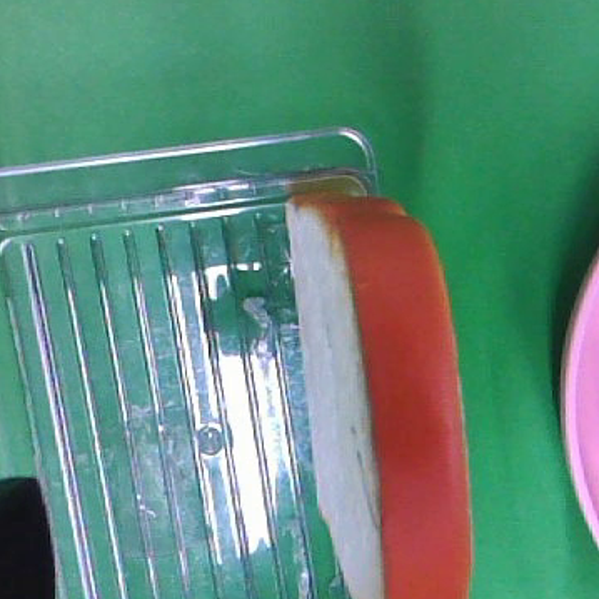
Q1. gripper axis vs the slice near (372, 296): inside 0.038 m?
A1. yes

